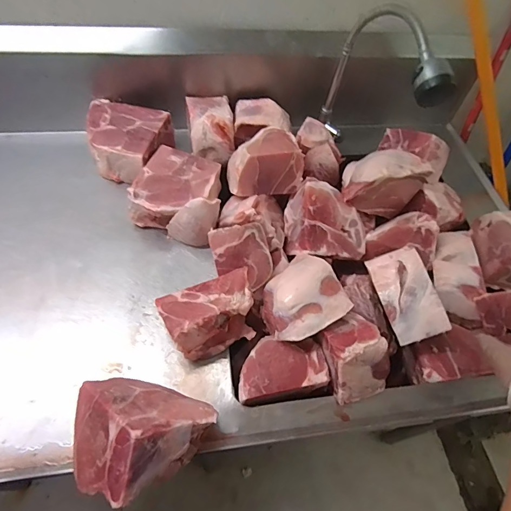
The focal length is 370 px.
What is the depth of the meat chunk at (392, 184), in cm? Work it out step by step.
Edge pixels: (342, 175), (430, 175)
Physical size ≈ 17.3 cm
Size in pixels = 430 − 342 = 88 px
Depth = focal length × physical size ÷ size in pixels = 370 × 17.3 ÷ 88 = 72.7 cm
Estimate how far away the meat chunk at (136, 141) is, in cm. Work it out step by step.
Edge pixels: (87, 140), (174, 140)
Physical size ≈ 17.2 cm
Size in pixels = 174 − 87 = 87 px
Depth = focal length × physical size ÷ size in pixels = 370 × 17.2 ÷ 87 = 73.1 cm
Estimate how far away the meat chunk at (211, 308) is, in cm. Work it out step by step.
Edge pixels: (167, 331), (253, 299)
Physical size ≈ 13.5 cm
Size in pixels = √((253 − 167)² + (331 − 299)²) = 92 px
Depth = focal length × physical size ÷ size in pixels = 370 × 13.5 ÷ 92 = 54.3 cm
